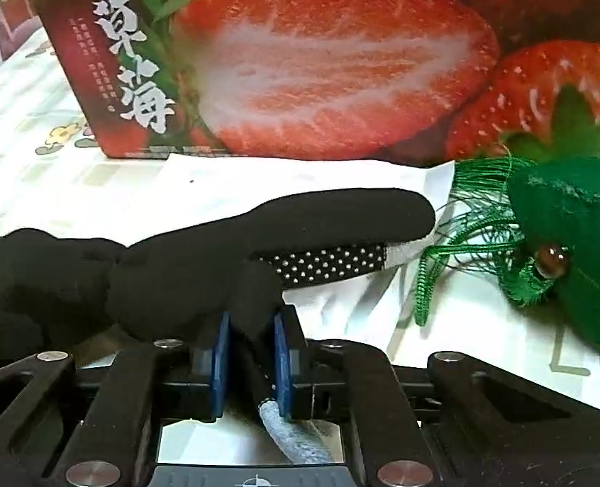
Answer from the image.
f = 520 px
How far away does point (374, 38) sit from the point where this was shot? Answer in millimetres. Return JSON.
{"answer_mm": 213}

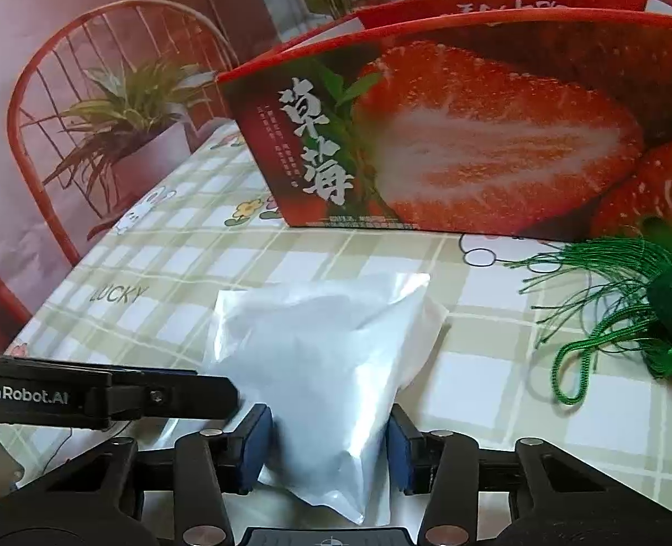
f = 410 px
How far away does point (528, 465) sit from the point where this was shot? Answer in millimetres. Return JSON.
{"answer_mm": 71}

